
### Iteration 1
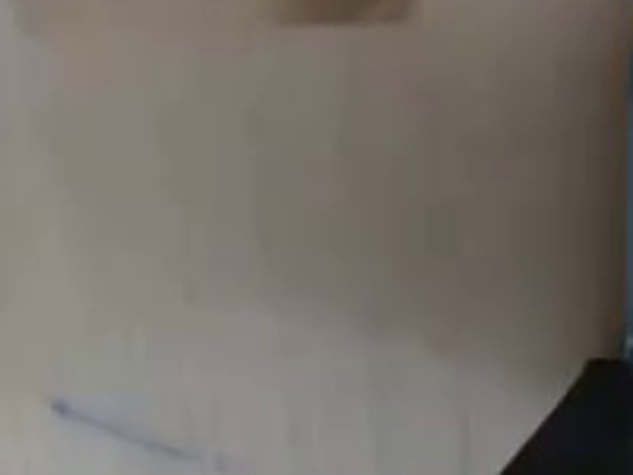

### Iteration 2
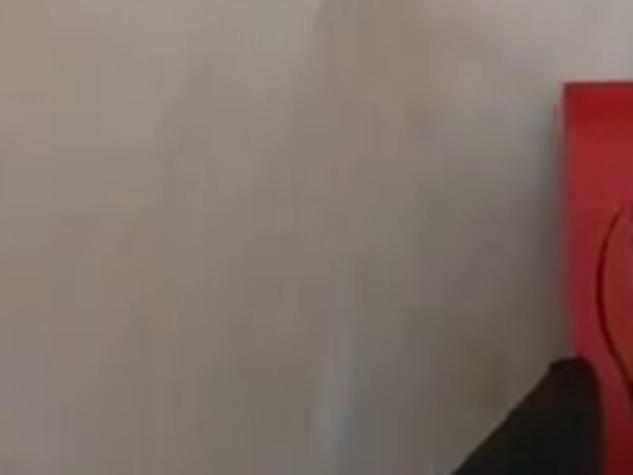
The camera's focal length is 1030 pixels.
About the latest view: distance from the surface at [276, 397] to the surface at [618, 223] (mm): 45
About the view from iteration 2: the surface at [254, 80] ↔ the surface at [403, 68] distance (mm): 17

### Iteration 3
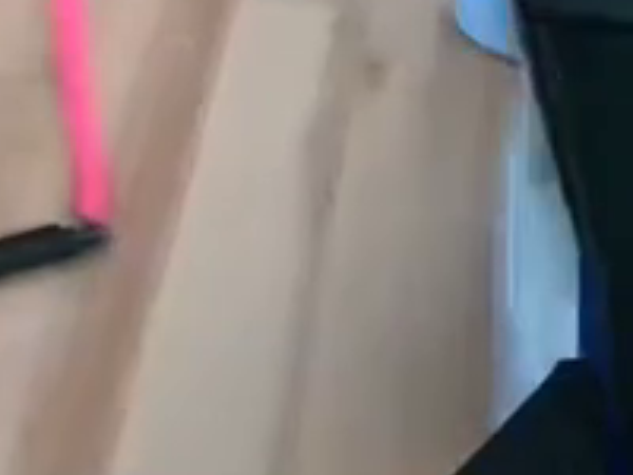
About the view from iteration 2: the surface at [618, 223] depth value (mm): 98
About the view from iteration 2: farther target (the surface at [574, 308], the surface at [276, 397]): surface at [276, 397]
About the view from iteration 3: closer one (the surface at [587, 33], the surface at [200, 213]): surface at [587, 33]
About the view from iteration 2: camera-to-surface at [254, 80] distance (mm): 123
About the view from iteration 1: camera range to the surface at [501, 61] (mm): 79
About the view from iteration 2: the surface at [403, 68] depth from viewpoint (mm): 119
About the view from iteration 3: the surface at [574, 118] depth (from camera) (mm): 80
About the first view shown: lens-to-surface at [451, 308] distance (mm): 88
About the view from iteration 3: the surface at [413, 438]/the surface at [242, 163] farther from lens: surface at [242, 163]
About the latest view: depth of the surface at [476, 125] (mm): 367
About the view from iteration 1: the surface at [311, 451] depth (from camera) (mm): 97
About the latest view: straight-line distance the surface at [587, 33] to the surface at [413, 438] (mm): 234
